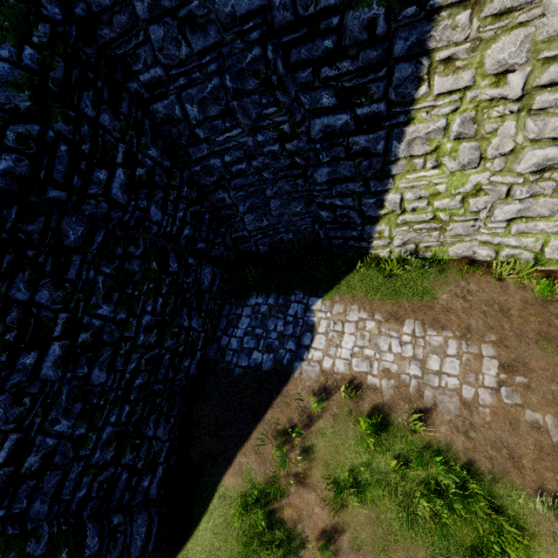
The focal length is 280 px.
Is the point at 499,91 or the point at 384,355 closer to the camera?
the point at 499,91

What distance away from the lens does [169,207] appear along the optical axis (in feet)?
19.9

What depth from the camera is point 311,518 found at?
550 centimetres

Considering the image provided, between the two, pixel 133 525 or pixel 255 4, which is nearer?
pixel 255 4

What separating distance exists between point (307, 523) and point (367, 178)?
278 inches

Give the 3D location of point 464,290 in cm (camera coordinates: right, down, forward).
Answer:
(423, 27, 636)

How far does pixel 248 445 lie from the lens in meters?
6.07

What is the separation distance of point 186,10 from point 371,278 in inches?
249

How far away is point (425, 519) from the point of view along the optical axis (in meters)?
4.95

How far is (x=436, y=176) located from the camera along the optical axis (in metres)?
5.43

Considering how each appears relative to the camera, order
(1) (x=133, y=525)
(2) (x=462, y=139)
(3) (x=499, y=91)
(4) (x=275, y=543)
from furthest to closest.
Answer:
(1) (x=133, y=525), (4) (x=275, y=543), (2) (x=462, y=139), (3) (x=499, y=91)

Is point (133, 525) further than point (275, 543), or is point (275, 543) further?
point (133, 525)

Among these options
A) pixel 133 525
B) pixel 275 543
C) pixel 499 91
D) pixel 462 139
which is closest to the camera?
pixel 499 91

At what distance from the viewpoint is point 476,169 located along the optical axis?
517cm

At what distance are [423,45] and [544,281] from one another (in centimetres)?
524

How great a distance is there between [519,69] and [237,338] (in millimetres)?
7264

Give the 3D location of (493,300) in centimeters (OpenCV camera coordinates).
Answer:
(468, 47, 611)

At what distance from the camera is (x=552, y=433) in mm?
4906

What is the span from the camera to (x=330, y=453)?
224 inches

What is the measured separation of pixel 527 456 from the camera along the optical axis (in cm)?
486

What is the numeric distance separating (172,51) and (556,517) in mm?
9991

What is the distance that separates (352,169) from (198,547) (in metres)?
8.53

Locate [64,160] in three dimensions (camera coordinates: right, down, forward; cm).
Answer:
(-337, -185, 438)
